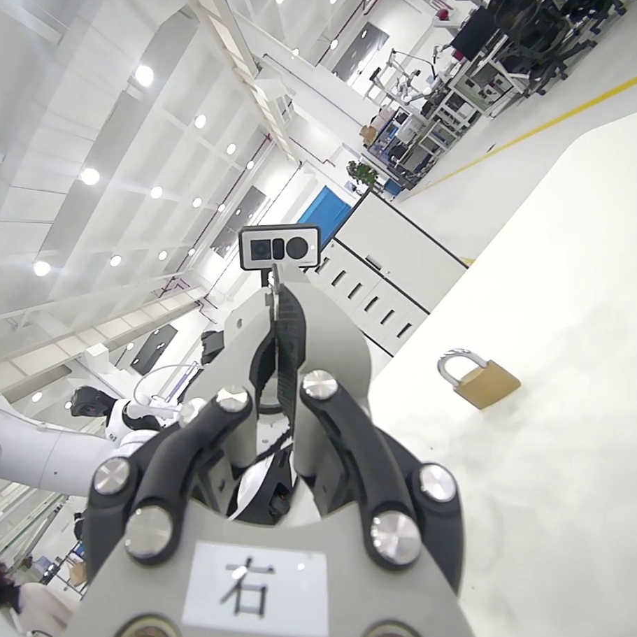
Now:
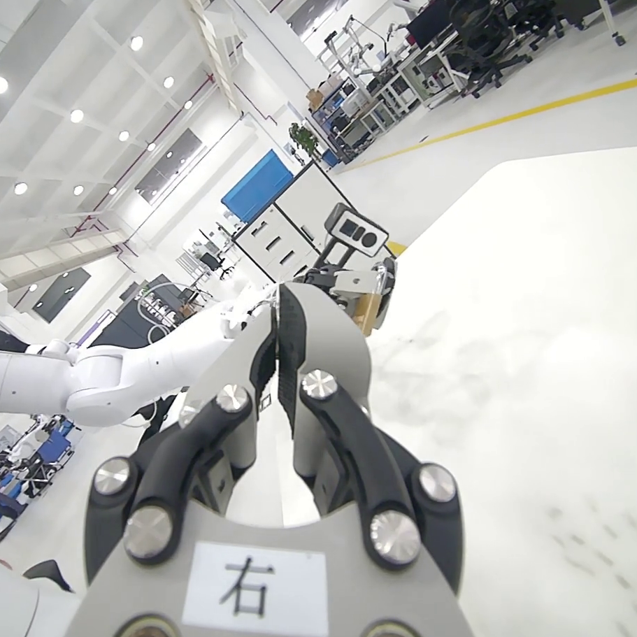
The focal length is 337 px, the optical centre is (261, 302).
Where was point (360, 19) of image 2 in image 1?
[403, 50]
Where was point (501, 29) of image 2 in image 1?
[554, 21]
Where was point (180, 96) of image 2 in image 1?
[243, 159]
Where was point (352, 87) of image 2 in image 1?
[404, 115]
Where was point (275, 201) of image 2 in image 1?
[335, 236]
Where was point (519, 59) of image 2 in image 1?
[582, 45]
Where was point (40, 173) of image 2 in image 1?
[130, 245]
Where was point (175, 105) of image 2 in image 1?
[239, 167]
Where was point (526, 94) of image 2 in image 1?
[605, 77]
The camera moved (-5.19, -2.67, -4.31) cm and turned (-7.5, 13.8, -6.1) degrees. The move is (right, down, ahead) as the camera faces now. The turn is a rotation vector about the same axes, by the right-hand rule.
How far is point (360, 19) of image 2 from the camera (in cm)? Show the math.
In image 1: (403, 50)
Lens distortion: too large to triangulate
Depth ≈ 522.1 cm
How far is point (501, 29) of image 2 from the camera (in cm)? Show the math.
In image 1: (554, 21)
Lens distortion: too large to triangulate
Depth ≈ 324.6 cm
